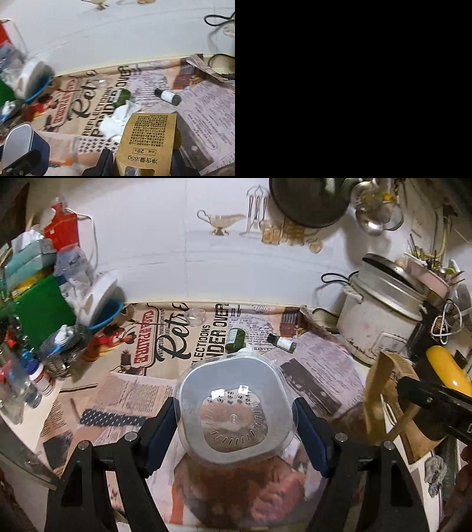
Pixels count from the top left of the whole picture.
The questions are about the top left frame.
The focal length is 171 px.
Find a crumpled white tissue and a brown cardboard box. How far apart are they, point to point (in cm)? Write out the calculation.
Crumpled white tissue: pixel (116, 117), depth ≈ 41.0 cm
Brown cardboard box: pixel (149, 129), depth ≈ 12.8 cm
Difference across the image ≈ 6.2 cm
Depth difference = 41.0 - 12.8 = 28.2 cm
Straight-line distance = √(difference across the image² + depth difference²) = √(6.2² + 28.2²) = 28.9 cm
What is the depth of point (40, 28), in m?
0.531
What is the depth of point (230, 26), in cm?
32.4
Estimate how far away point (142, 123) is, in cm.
13.3
